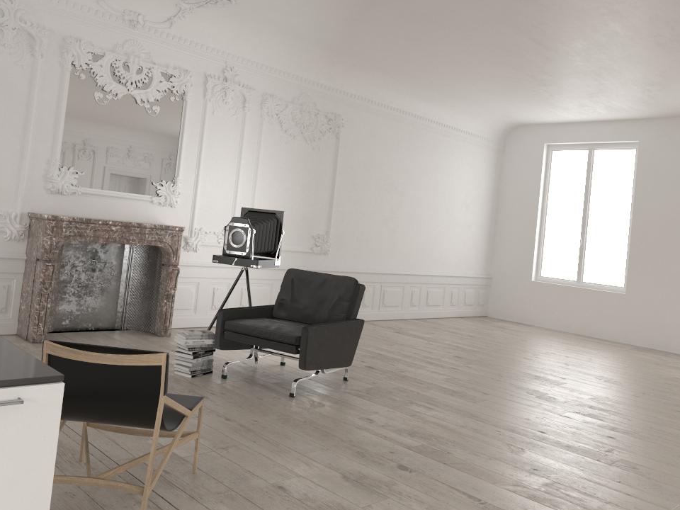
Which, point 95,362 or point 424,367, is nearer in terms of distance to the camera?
point 95,362

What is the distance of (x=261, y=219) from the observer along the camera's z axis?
6.37m

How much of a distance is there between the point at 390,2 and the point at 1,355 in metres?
5.54

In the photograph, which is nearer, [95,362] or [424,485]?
[95,362]

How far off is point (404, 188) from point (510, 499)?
7.30 m

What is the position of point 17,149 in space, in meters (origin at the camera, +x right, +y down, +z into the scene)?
(-3.22, -1.06, 6.22)

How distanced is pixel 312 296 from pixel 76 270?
110 inches

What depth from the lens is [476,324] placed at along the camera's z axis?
434 inches

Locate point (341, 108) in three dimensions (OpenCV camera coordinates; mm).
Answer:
(16, -2195, 9226)

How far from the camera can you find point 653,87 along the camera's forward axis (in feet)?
27.9

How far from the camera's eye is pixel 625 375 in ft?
25.2

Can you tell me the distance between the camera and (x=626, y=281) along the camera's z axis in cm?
1075

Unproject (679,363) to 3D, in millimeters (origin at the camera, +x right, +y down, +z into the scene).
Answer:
(4886, 1548, 9084)

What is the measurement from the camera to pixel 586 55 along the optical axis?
7.44m

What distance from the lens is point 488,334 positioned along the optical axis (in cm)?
996

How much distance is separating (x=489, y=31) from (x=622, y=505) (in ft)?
16.9

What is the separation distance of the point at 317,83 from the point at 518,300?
5962 millimetres

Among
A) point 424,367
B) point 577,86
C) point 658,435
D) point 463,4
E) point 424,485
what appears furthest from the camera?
point 577,86

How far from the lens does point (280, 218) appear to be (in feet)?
21.3

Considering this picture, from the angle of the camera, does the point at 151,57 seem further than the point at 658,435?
Yes

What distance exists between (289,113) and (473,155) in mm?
4541

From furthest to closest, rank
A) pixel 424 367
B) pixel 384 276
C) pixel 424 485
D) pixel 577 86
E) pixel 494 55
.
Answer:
pixel 384 276 > pixel 577 86 > pixel 494 55 > pixel 424 367 > pixel 424 485

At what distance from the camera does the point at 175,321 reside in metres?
7.65
